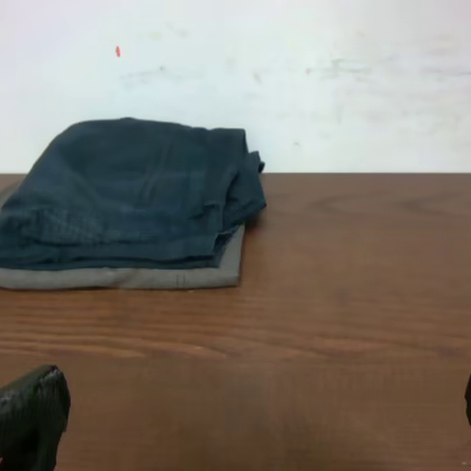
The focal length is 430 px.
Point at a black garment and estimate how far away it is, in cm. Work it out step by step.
Location: (138, 195)
Endpoints: (14, 194), (262, 191)
Size in pixels = sqrt((262 - 14)^2 + (194 - 191)^2) = 248 px
Physical size ≈ 24.5 cm
Depth = focal length * physical size / size in pixels = 430 * 24.5 / 248 = 42.5 cm
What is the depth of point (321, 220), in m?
0.498
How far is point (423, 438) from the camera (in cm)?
26.3
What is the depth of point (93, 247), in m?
0.381
